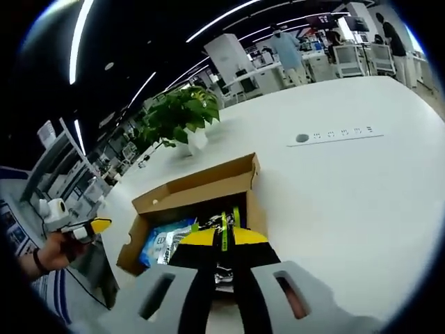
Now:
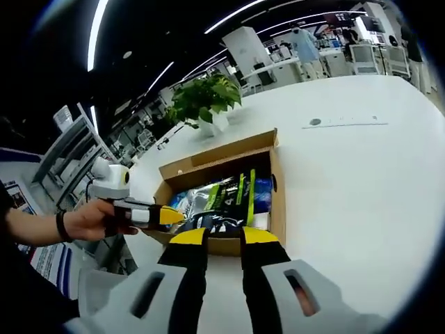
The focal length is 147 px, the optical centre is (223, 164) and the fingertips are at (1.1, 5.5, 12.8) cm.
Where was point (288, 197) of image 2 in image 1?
[273, 233]
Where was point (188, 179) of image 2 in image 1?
[164, 213]
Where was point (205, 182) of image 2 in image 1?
[182, 218]
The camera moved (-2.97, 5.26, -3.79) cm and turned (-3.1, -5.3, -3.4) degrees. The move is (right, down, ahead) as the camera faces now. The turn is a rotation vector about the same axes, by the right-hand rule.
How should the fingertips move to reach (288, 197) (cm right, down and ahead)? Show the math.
Same point in image 1: (273, 233)
Lens distortion: too large to triangulate
Estimated depth ~ 25.3 cm
Right of the camera ~ 12.4 cm
Down from the camera ~ 6.2 cm
Offset = (right, down, depth) - fingertips = (12.4, 6.2, 25.3) - (1.1, 5.5, 12.8) = (11.3, 0.7, 12.5) cm
Is that point where the fingertips would close? no
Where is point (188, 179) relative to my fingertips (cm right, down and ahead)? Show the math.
Same point in image 1: (164, 213)
Lens distortion: too large to triangulate
Estimated depth ~ 34.5 cm
Right of the camera ~ -8.3 cm
Down from the camera ~ 3.7 cm
Offset = (right, down, depth) - fingertips = (-8.3, 3.7, 34.5) - (1.1, 5.5, 12.8) = (-9.4, -1.8, 21.7) cm
Is that point where the fingertips would close? no
